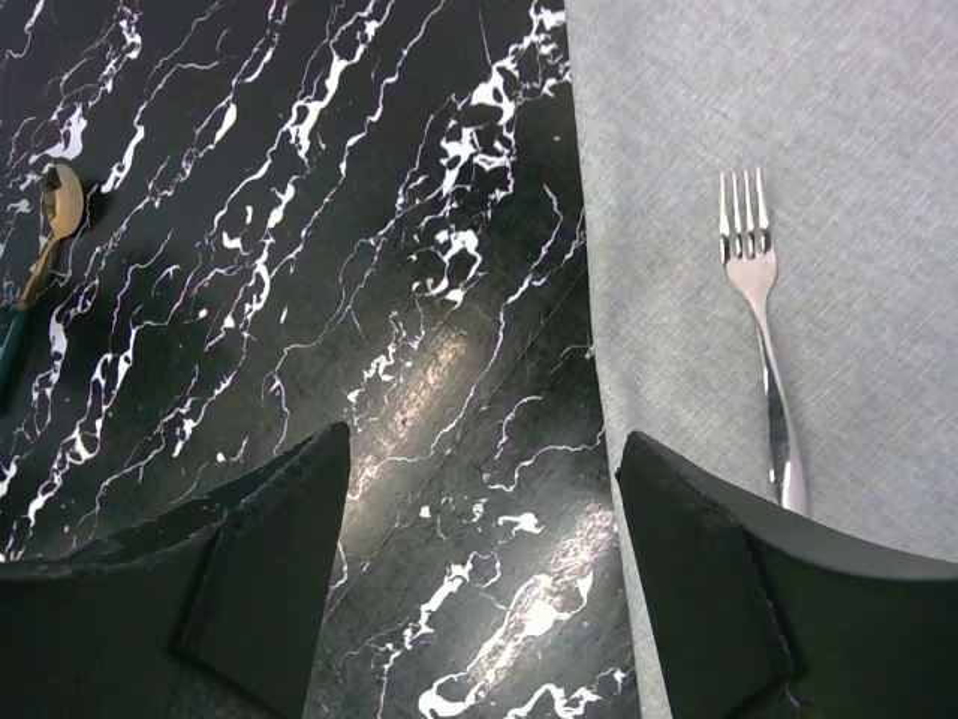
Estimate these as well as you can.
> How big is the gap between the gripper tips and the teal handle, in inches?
16.2
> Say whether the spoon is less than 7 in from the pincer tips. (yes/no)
No
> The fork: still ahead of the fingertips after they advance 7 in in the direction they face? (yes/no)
No
